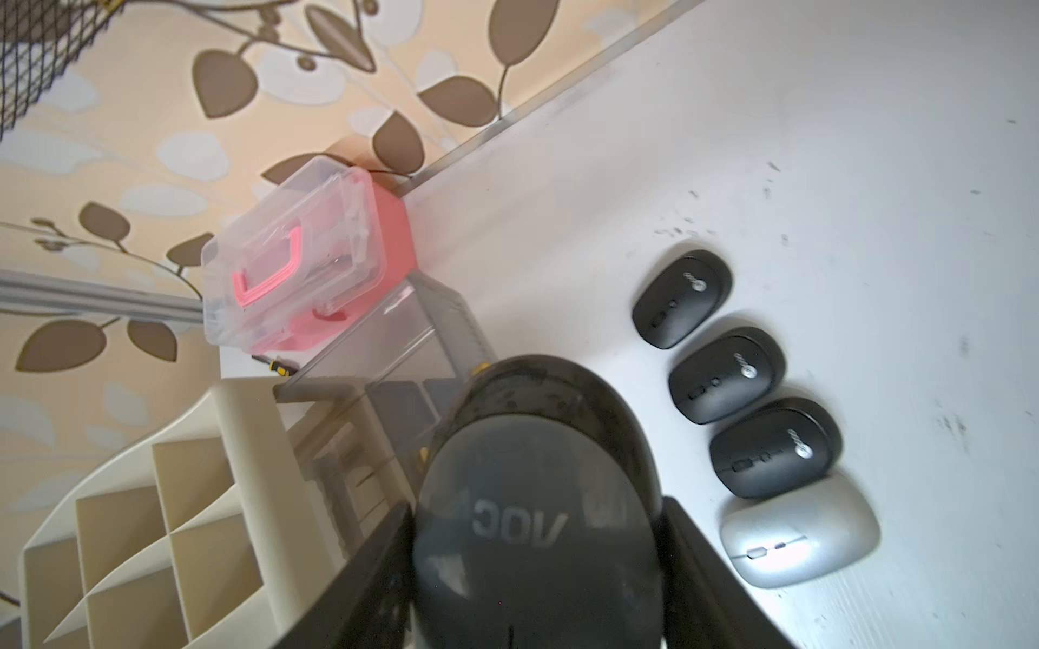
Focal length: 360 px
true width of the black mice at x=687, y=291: 55 mm
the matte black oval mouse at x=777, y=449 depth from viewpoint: 288 mm
